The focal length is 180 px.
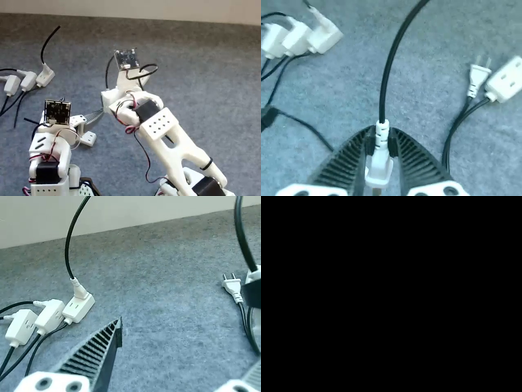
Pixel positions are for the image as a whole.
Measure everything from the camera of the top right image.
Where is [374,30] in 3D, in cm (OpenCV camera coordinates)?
(-3.4, -10.5, 28.8)

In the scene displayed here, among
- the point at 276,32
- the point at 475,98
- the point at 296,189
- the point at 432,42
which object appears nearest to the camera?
the point at 296,189

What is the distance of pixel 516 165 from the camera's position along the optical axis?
0.200 meters

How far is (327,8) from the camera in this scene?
0.323 meters

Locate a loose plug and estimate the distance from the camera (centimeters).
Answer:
(476, 73), 22.5 centimeters

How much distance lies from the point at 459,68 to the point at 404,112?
0.301 feet

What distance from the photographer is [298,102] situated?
28.7 centimetres

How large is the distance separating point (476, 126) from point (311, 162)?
22.4 cm

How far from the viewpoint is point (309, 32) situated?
0.288 metres

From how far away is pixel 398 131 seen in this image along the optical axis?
125 mm

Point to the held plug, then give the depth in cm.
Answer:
(379, 163), 12.2 cm

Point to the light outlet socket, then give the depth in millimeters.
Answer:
(506,84), 205 millimeters

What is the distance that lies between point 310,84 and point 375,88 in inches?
4.29

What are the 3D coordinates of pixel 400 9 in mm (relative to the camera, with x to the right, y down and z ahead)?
(7, -137, 287)

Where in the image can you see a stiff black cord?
[391, 61]

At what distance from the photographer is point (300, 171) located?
25.7 centimetres

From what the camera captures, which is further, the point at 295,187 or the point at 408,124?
the point at 408,124

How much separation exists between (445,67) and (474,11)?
91mm

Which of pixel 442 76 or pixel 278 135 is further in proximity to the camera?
pixel 278 135

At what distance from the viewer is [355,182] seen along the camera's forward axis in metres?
0.082

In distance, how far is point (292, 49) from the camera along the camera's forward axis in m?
0.288
